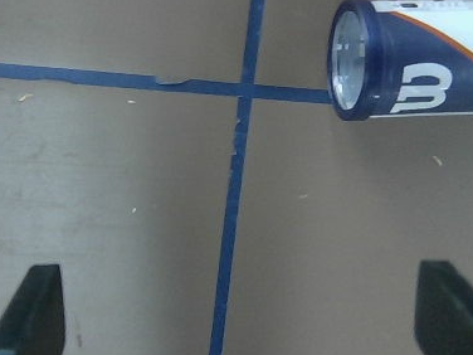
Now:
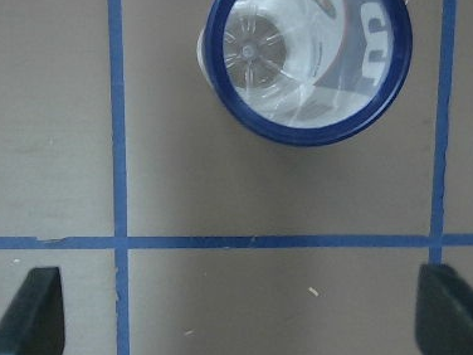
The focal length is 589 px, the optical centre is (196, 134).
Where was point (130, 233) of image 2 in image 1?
[257, 80]
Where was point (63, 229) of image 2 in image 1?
[186, 70]
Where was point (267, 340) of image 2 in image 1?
[385, 210]
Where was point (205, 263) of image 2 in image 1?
[332, 121]
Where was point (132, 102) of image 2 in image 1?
out of view
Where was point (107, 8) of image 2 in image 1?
out of view
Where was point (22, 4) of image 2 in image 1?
out of view
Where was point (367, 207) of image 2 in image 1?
out of view
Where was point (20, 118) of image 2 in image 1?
out of view
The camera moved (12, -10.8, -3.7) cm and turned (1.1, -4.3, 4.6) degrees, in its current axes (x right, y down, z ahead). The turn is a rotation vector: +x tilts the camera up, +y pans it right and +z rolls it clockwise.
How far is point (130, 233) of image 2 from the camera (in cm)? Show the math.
Match in image 1: (257, 80)
Lens distortion: small
With the camera's turn undone = (257, 80) rotated by (-1.1, 4.3, -4.6) degrees = (298, 84)
Parallax in x = 298 - 130 = 168 px
Pixels from centre = 298 - 196 = 102 px
Depth = (focal length * move right - pixels from centre * move ahead) / parallax = (589 * 12 - 102 * (-3.7)) / 168 = (7068 - (-377.4)) / 168 = 7445.4 / 168 = 44.3 cm
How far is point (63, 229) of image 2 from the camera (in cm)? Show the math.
Match in image 1: (186, 70)
Lens distortion: small
With the camera's turn undone = (186, 70) rotated by (-1.1, 4.3, -4.6) degrees = (226, 81)
Parallax in x = 226 - 63 = 163 px
Pixels from centre = 226 - 196 = 30 px
Depth = (focal length * move right - pixels from centre * move ahead) / parallax = (589 * 12 - 30 * (-3.7)) / 163 = (7068 - (-111)) / 163 = 7179 / 163 = 44.0 cm
